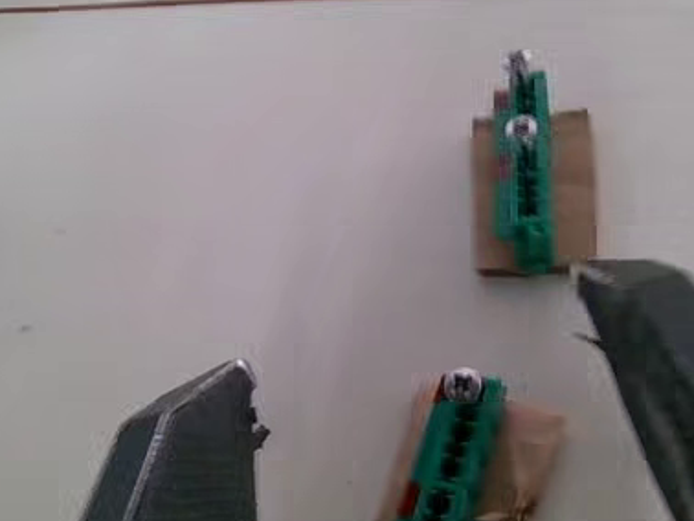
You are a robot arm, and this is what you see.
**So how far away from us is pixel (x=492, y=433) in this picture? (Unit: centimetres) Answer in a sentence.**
As far as I can tell, pixel (x=492, y=433) is 12.2 cm from the camera.

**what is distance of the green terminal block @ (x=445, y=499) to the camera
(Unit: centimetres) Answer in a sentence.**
Seen from the camera, the green terminal block @ (x=445, y=499) lies at a depth of 11.7 cm.

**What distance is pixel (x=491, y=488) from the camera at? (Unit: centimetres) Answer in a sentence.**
As far as I can tell, pixel (x=491, y=488) is 12.1 cm from the camera.

